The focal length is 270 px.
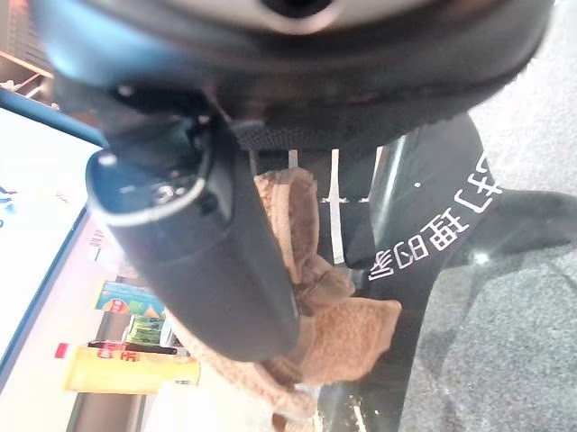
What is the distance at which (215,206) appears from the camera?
0.069 meters

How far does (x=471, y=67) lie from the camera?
0.177ft

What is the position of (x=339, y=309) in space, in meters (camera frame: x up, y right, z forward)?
(-0.037, 0.022, 0.118)

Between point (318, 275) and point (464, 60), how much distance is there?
0.080 metres

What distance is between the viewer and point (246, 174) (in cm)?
7.7

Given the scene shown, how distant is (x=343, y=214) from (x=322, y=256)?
20 millimetres

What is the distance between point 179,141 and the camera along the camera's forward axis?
0.064 m

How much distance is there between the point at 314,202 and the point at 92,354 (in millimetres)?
505

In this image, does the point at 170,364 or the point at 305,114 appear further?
the point at 170,364

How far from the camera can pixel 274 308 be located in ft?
0.313

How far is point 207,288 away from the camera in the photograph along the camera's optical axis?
83 mm

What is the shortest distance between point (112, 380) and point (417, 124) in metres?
0.569

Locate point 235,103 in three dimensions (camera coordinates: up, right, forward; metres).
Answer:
(0.028, -0.012, 0.062)

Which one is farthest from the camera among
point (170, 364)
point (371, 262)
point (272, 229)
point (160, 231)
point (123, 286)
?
point (123, 286)

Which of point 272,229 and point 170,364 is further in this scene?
point 170,364

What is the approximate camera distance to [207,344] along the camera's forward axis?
98 mm

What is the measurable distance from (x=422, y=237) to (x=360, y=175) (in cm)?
12.0

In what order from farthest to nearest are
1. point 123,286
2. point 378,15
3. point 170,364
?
point 123,286 → point 170,364 → point 378,15

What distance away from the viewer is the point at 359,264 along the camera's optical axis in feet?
0.388

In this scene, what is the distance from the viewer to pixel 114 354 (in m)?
0.448

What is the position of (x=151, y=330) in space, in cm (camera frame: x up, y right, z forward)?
(-24.8, -31.9, 63.3)

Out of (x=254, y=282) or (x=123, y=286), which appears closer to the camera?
(x=254, y=282)

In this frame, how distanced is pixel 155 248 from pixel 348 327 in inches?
3.46
